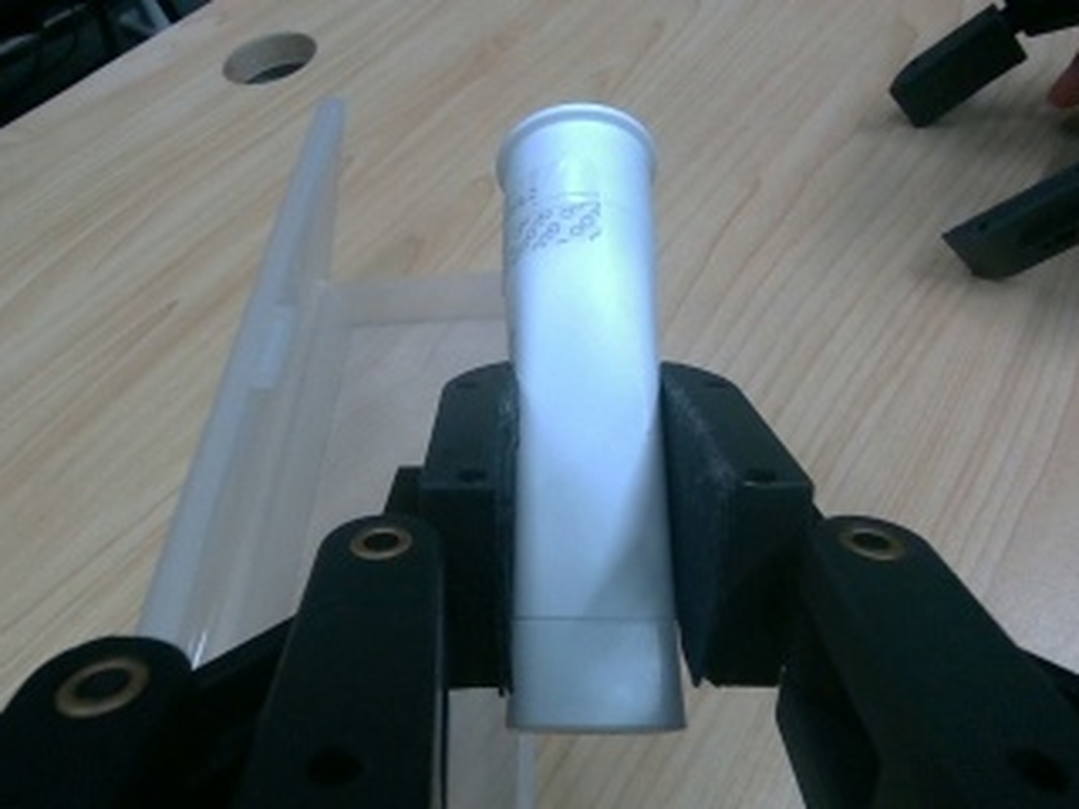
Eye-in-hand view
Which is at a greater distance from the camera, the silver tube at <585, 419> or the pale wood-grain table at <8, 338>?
That would be the pale wood-grain table.
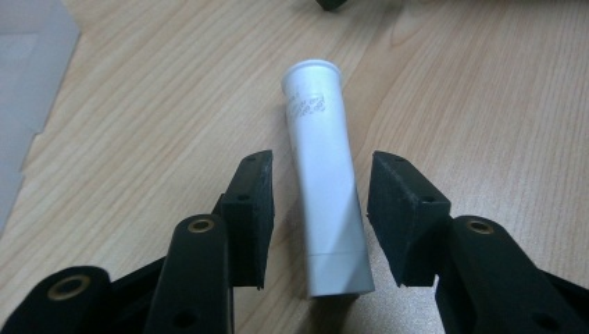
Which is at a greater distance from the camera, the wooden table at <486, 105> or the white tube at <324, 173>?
That would be the wooden table.
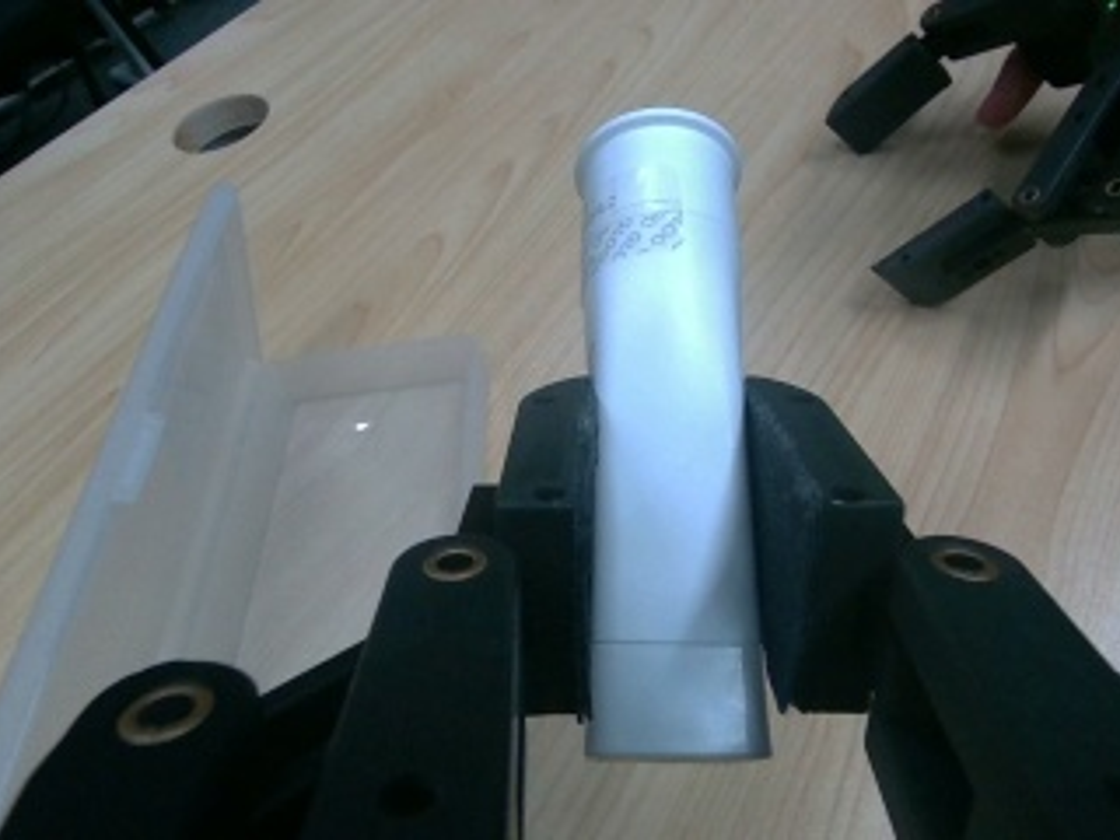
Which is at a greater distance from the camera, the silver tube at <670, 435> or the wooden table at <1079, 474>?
That would be the wooden table.
